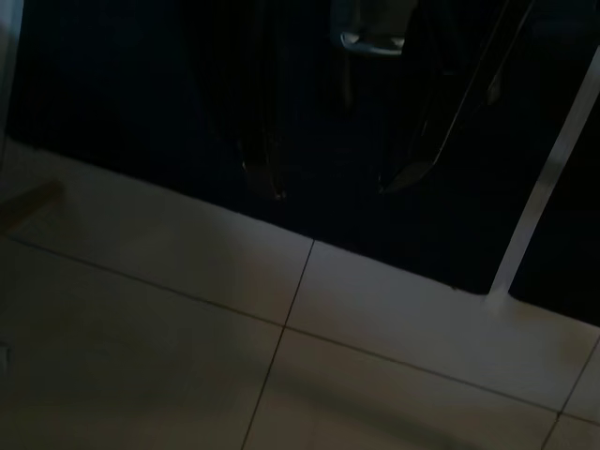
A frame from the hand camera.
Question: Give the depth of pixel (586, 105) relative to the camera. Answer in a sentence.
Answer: The range from the camera to pixel (586, 105) is 55.2 centimeters.

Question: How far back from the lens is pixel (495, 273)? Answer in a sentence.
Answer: Pixel (495, 273) sits 60.8 centimeters from the camera.

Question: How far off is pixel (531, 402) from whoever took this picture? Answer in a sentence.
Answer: The distance from the camera to pixel (531, 402) is 66.3 centimeters.

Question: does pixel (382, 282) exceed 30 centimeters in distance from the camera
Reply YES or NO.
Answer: YES

